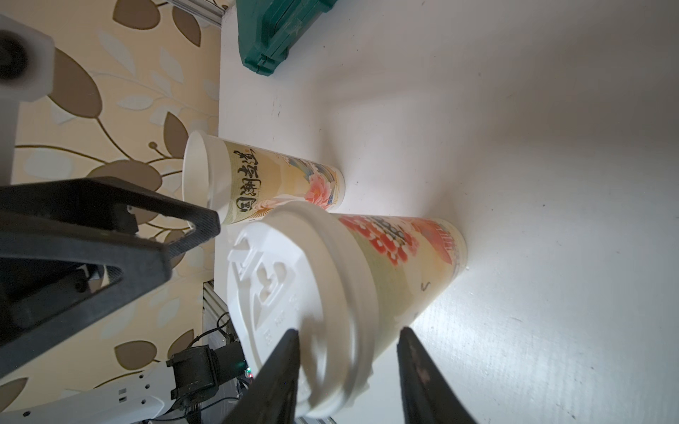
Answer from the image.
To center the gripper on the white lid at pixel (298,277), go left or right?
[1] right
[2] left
2
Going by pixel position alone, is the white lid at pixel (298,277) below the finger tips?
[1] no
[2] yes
1
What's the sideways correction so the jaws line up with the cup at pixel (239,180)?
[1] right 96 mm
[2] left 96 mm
2
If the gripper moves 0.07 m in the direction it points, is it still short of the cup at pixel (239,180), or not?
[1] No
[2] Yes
2
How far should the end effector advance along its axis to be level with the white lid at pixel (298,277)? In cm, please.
0.8 cm
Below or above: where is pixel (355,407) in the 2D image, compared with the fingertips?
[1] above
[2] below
2
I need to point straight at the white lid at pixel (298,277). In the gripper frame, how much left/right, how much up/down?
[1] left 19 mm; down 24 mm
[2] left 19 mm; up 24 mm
2
